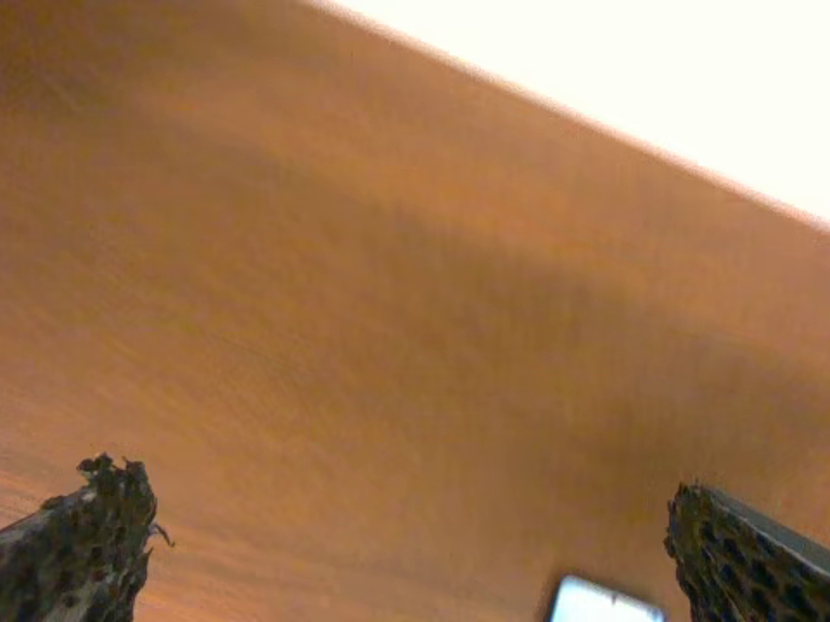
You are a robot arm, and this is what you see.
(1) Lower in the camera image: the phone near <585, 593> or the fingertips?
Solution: The phone near <585, 593>
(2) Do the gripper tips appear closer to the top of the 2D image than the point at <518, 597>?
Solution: Yes
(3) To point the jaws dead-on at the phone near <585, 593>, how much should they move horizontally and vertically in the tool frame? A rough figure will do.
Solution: 0.11 m to the right; 0.25 m down
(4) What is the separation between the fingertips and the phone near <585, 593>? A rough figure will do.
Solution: About 0.32 m
